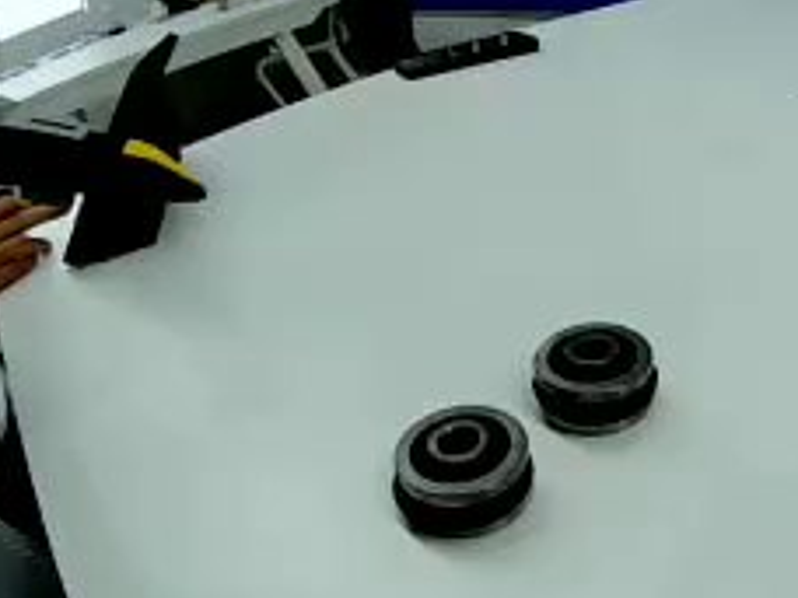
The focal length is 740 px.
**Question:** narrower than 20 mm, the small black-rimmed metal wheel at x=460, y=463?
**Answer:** No

